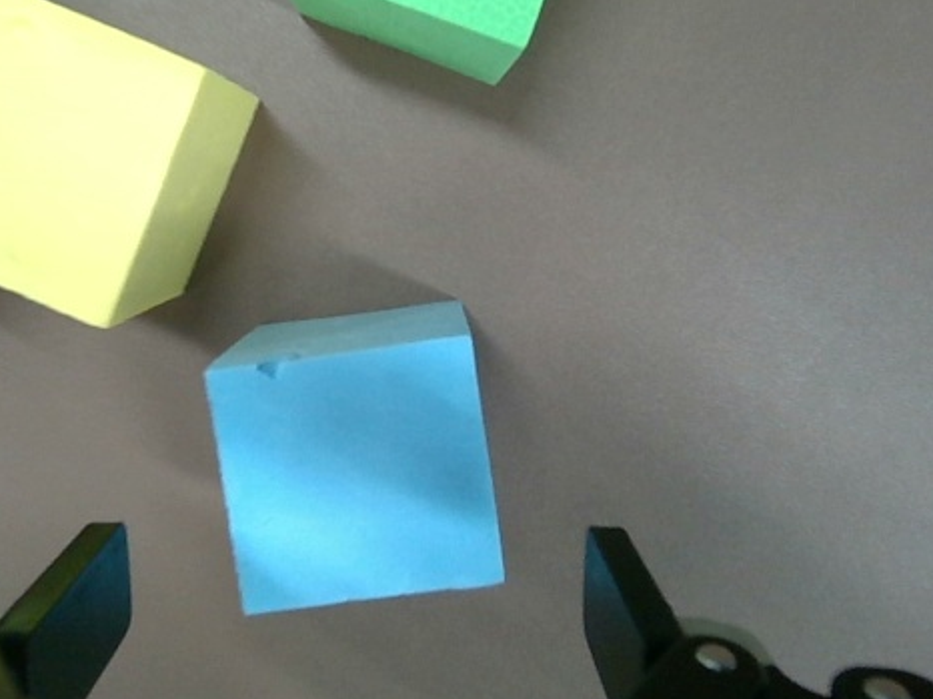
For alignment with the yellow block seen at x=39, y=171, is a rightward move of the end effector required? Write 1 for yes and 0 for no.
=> 0
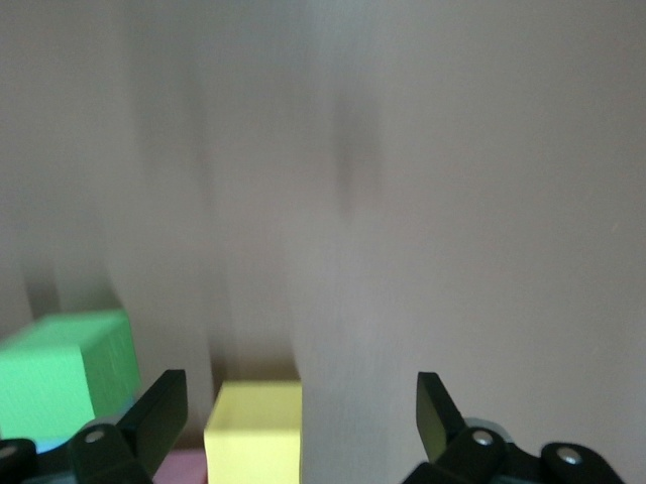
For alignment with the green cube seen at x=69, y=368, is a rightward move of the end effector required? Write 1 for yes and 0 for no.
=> 0
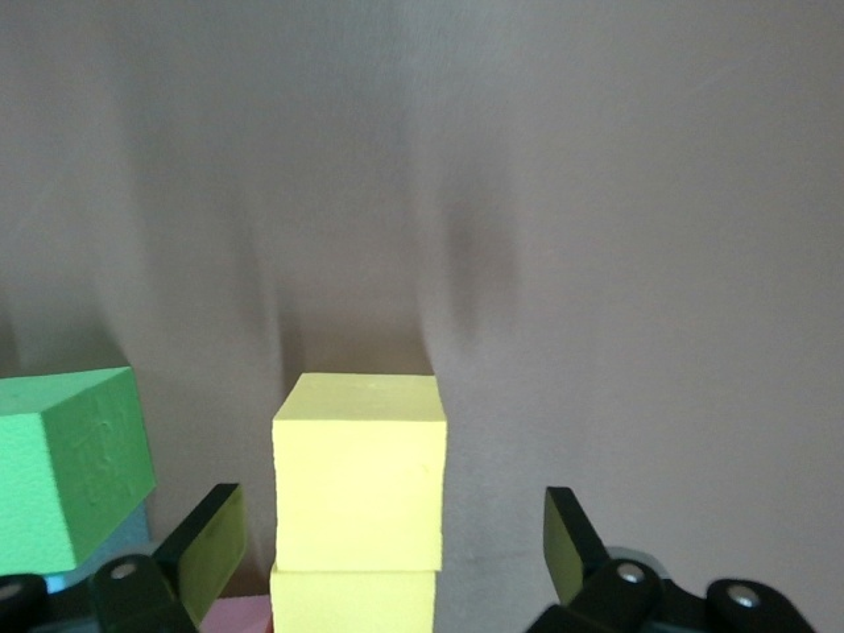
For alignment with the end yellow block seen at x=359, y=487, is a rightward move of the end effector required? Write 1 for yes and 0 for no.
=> 0
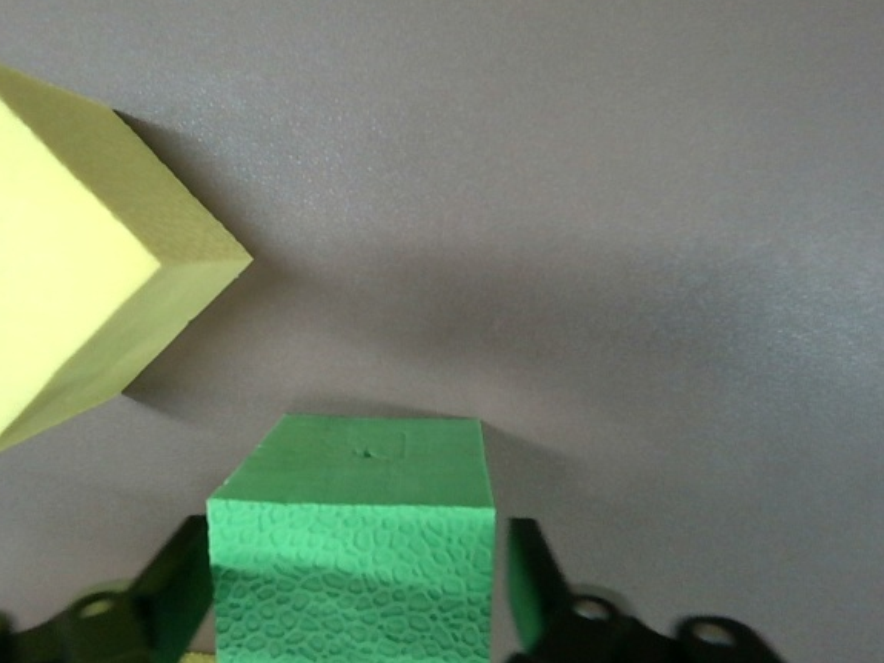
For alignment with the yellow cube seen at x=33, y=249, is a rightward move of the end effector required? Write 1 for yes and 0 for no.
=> 0
